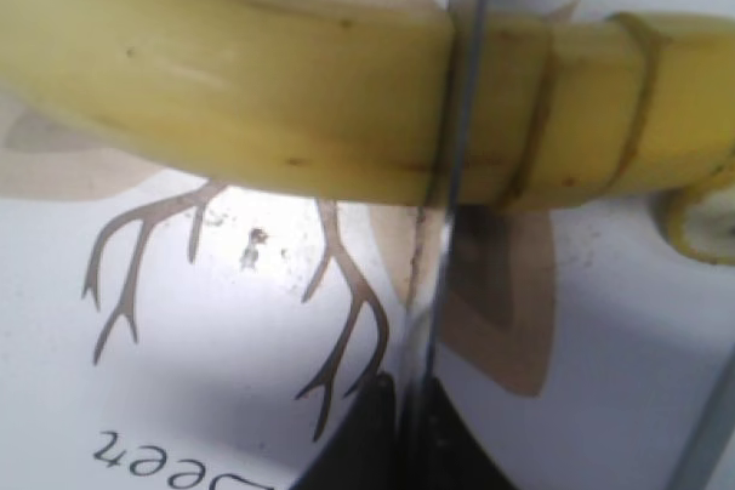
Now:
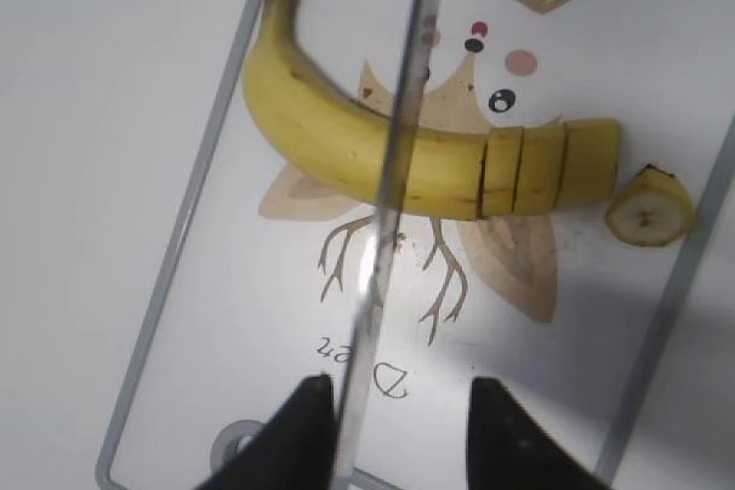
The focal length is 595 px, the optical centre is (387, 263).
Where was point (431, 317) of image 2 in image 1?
[319, 389]
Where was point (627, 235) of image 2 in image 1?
[696, 246]
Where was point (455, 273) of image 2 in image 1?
[366, 308]
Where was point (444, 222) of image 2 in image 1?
[344, 210]
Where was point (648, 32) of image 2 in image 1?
out of view
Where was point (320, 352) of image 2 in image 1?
[101, 458]
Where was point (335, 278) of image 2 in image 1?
[122, 317]
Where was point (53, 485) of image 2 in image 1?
out of view
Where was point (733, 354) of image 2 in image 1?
out of view
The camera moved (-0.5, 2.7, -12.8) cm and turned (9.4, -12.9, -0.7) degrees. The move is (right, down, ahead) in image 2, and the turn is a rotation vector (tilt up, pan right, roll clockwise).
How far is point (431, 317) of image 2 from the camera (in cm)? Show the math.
Same point in image 1: (319, 389)
Lens distortion: small
With the camera's turn undone = (319, 389) rotated by (-9.4, 12.9, 0.7) degrees = (452, 496)
Shift in y = 496 - 317 = 179 px
Pixels from centre = 496 - 263 = 233 px
Depth = (focal length · move down - pixels from centre · move ahead) / shift = (595 · 2.7 - 233 · (-12.8)) / 179 = (1606.5 - (-2982.4)) / 179 = 4588.9 / 179 = 25.6 cm
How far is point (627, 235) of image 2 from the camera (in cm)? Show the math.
Same point in image 1: (696, 246)
Lens distortion: small
With the camera's turn undone = (696, 246) rotated by (-9.4, 12.9, 0.7) degrees = (897, 355)
Shift in x = 897 - 627 = 270 px
Pixels from centre = 897 - 387 = 510 px
Depth = (focal length · move right - pixels from centre · move ahead) / shift = (595 · (-0.5) - 510 · (-12.8)) / 270 = (-297.5 - (-6528)) / 270 = 6230.5 / 270 = 23.1 cm
